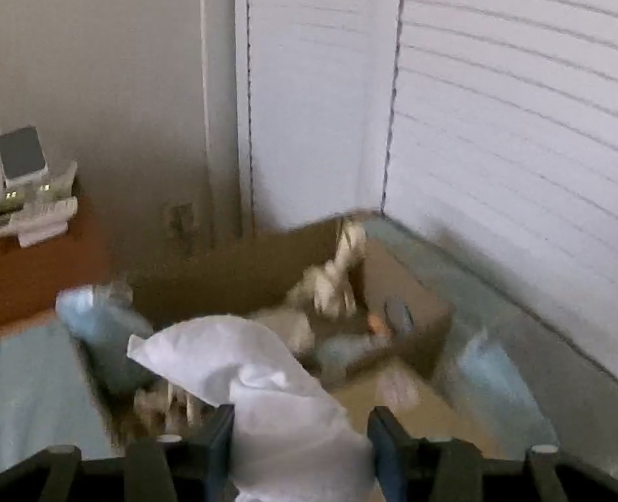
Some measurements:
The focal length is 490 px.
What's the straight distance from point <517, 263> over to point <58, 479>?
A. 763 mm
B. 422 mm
B. 422 mm
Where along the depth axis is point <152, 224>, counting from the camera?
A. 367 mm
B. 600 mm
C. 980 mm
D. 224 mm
C. 980 mm
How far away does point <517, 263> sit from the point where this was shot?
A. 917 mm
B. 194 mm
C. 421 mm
C. 421 mm
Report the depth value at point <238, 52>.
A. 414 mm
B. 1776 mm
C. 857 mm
C. 857 mm
